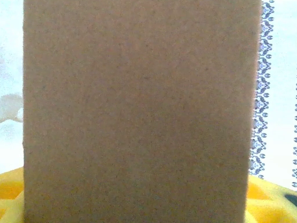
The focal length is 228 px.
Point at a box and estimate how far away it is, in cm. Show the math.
Pixel: (143, 84)
Edge pixels: (23, 84), (255, 84)
Size in the image = 255 - 23 = 232 px
Actual size ~ 5.0 cm
Distance = focal length * actual size / size in the image = 228 * 5.0 / 232 = 4.9 cm
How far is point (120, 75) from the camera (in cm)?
4.9
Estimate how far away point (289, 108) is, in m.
0.638
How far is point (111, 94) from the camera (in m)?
0.050
